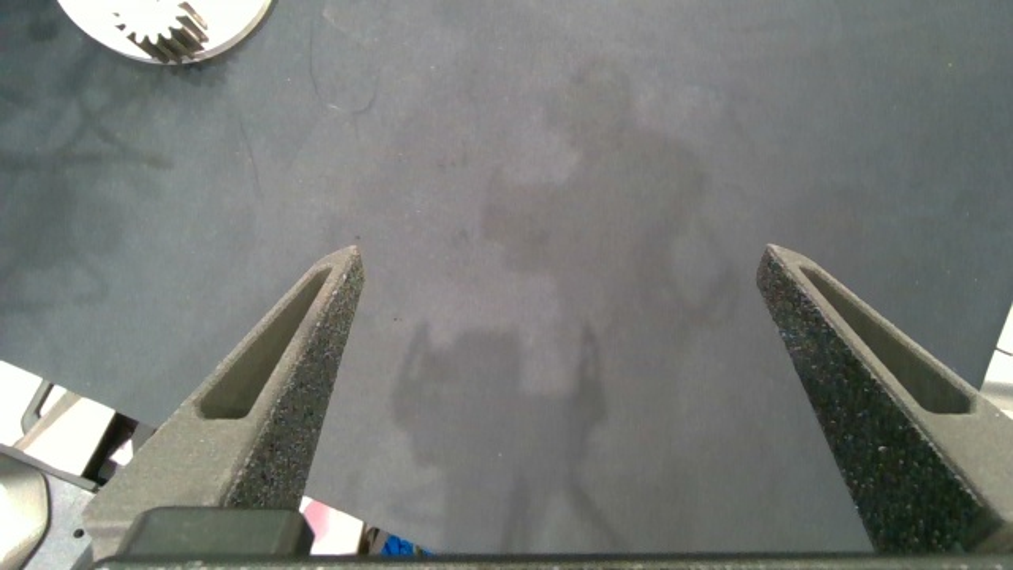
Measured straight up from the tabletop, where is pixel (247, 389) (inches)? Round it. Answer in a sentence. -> It's 9 in up.
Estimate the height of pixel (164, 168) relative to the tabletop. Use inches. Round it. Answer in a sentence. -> Its height is 0 in.
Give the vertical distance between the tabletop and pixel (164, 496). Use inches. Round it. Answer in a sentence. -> Its height is 10 in.
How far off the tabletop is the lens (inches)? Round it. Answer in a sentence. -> The camera is at 13 in.
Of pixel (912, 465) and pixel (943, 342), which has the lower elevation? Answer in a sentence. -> Pixel (943, 342) is lower.
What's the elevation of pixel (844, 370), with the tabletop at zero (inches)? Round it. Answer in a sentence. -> Its height is 10 in.
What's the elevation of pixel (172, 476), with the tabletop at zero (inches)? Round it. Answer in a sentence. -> It's 10 in up.
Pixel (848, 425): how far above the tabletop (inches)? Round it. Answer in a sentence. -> Its height is 10 in.
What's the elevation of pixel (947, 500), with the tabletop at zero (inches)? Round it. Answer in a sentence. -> Its height is 10 in.
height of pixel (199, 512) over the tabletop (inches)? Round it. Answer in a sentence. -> It's 10 in up.
